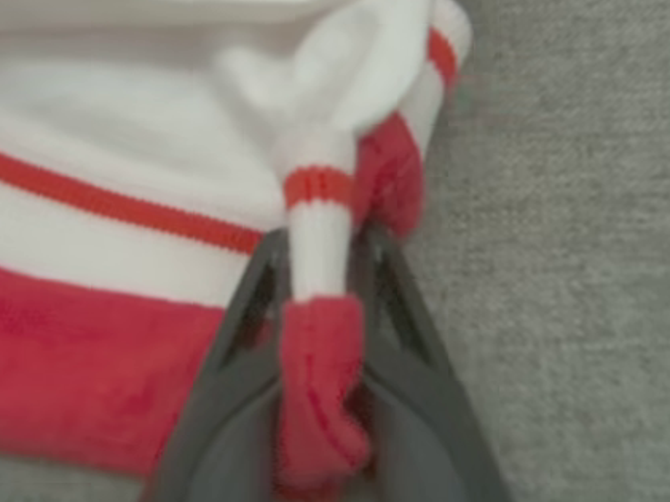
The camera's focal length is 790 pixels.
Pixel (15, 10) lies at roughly 10 centimeters from the camera.
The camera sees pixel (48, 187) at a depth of 10 centimeters.
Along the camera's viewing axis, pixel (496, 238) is 10 centimeters out.
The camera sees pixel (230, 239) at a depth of 10 centimeters.
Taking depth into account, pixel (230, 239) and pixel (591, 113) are 5 centimeters apart.
